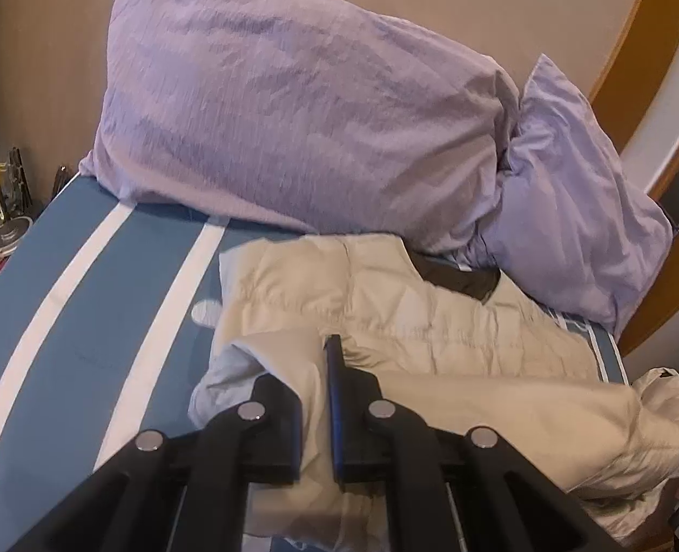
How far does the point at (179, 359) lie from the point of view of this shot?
0.283 meters
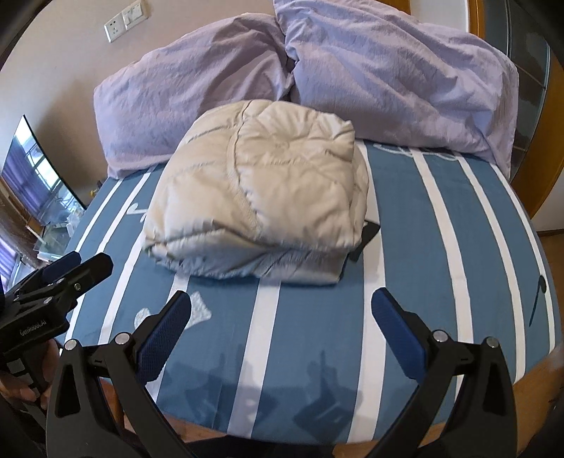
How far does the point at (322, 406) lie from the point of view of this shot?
0.170 meters
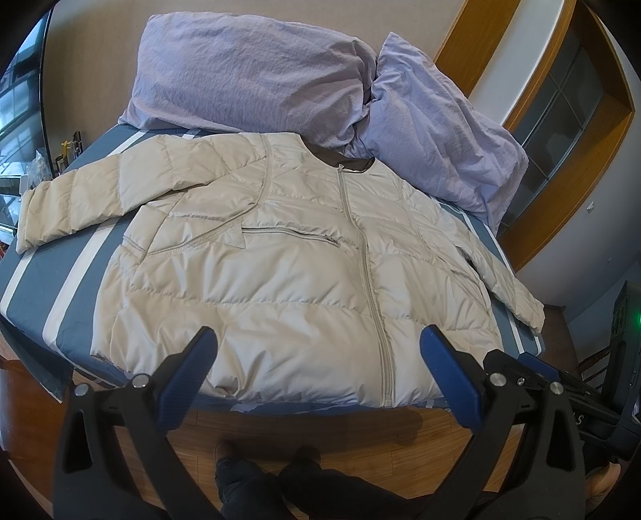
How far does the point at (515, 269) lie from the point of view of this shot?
1.342 meters
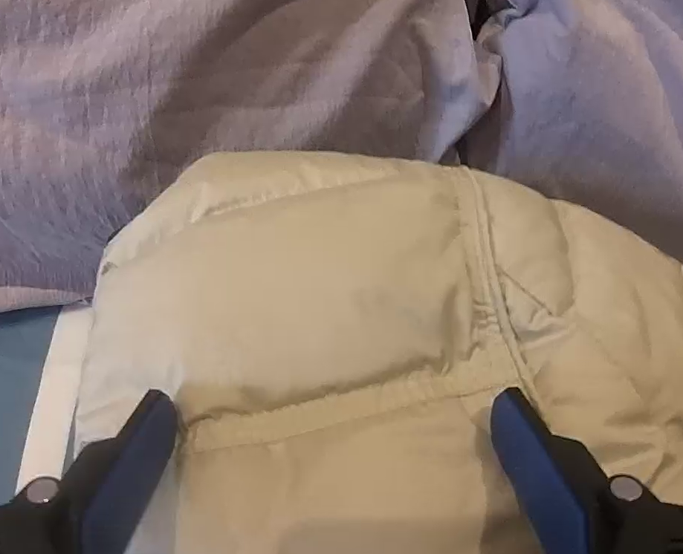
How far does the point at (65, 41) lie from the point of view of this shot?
0.164 meters
